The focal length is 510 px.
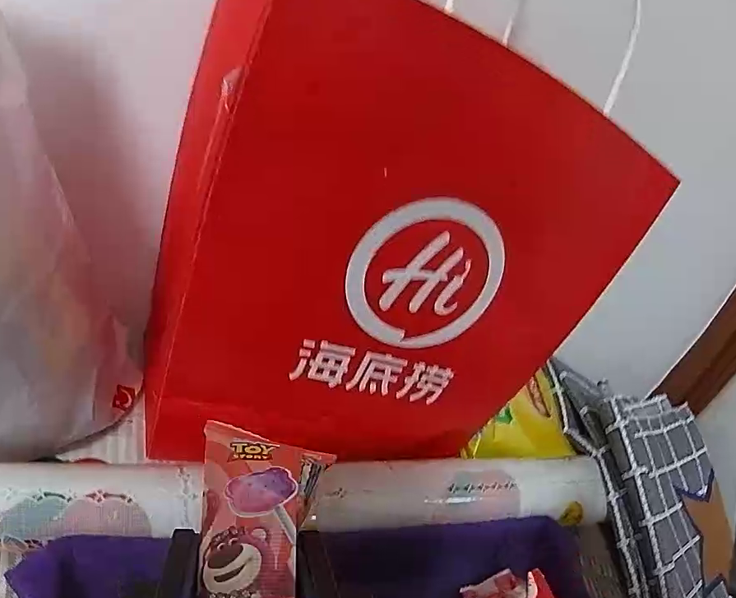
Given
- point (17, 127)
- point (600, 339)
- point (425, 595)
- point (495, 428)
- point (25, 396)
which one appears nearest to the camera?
point (17, 127)

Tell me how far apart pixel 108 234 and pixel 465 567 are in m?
0.308

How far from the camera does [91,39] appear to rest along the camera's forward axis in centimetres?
21.1

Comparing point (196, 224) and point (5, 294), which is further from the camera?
point (196, 224)

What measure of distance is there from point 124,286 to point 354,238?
17.3cm

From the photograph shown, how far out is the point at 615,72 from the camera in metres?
0.325

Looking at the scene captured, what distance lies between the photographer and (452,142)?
0.206 meters

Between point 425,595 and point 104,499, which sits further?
point 425,595

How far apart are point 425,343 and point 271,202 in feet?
0.382

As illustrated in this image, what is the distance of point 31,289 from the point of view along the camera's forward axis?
0.566 ft

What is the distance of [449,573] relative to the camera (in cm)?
27.9

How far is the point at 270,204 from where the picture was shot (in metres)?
0.200

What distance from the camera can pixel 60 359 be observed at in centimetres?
20.1

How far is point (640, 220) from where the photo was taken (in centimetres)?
25.2

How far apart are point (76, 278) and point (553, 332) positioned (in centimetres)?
26.6

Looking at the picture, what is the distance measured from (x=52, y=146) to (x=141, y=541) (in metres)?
0.217

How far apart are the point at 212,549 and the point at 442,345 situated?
0.655 ft

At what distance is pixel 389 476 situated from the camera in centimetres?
27.6

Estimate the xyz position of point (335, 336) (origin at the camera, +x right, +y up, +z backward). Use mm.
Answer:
(-17, -19, -253)

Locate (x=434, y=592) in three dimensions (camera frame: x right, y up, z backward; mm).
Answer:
(48, -170, -265)

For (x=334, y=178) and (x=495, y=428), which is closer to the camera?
(x=334, y=178)

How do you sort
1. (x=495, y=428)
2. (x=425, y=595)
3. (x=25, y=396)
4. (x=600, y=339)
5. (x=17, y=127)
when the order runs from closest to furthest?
1. (x=17, y=127)
2. (x=25, y=396)
3. (x=425, y=595)
4. (x=495, y=428)
5. (x=600, y=339)

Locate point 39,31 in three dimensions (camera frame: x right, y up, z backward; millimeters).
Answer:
(-152, 152, -196)
